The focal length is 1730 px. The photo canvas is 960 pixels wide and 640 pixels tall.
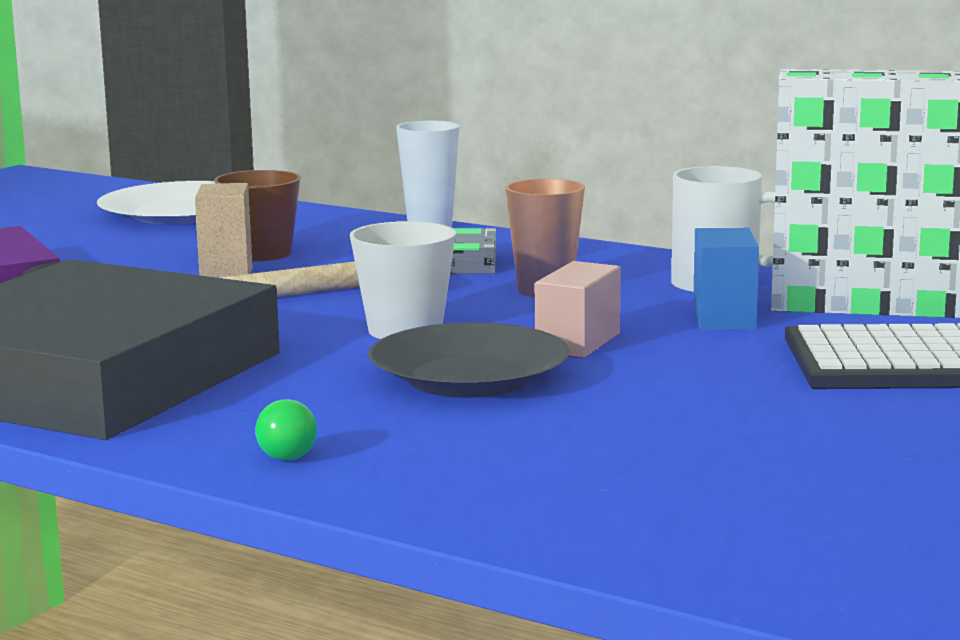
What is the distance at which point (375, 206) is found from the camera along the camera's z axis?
160.41 inches

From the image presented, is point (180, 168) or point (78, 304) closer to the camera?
point (78, 304)

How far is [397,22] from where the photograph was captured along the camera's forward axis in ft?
12.96

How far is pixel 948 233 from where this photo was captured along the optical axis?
150.8 cm

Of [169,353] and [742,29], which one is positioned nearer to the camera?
[169,353]

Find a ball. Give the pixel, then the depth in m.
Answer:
[286, 430], 1.189 m

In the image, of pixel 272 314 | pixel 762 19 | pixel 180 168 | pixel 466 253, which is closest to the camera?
pixel 272 314

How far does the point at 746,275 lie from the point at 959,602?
0.55m

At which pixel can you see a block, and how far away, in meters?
(725, 278), 1.490 meters

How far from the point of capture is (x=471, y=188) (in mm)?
4051

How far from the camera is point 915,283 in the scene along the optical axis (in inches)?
60.07

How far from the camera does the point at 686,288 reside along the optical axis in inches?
64.12

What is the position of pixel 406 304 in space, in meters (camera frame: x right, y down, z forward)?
(-0.062, -0.013, 1.469)

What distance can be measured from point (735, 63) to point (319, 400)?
9.097 feet

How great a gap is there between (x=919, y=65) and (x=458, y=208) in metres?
1.10

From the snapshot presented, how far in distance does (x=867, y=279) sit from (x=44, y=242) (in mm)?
866

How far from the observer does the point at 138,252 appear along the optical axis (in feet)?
5.90

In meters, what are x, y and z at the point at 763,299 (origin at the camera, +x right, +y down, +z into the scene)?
(0.261, -0.019, 1.594)

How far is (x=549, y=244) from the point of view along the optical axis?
1.59m
